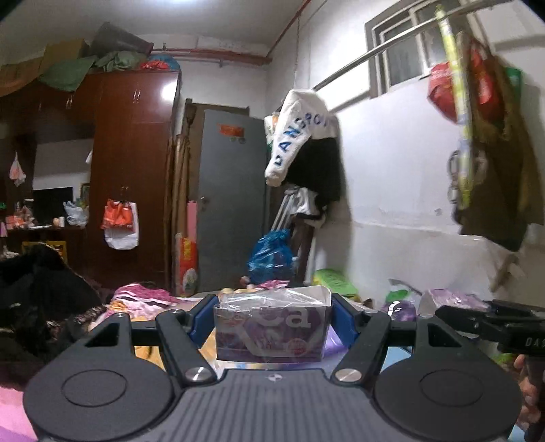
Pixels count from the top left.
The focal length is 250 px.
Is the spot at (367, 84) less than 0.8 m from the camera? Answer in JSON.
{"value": false}
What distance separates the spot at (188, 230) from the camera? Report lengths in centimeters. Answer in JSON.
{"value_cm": 259.3}
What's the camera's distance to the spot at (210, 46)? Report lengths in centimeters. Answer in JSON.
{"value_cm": 233.1}
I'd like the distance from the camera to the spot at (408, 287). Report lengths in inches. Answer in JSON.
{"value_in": 37.4}
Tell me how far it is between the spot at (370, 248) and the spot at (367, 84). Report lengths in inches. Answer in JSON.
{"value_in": 35.8}
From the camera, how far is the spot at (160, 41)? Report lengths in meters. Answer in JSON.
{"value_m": 2.094}
